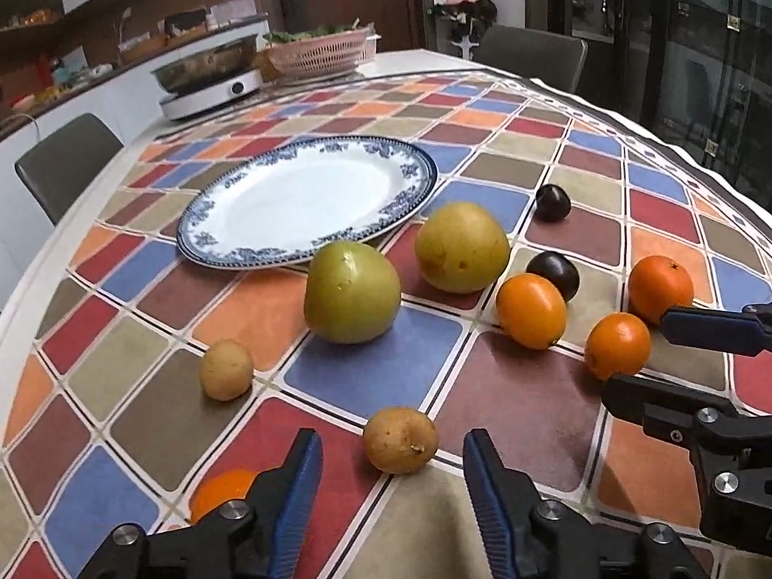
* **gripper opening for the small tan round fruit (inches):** 1.1
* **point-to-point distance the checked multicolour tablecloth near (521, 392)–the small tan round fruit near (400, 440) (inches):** 2.5
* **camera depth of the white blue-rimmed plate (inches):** 11.3
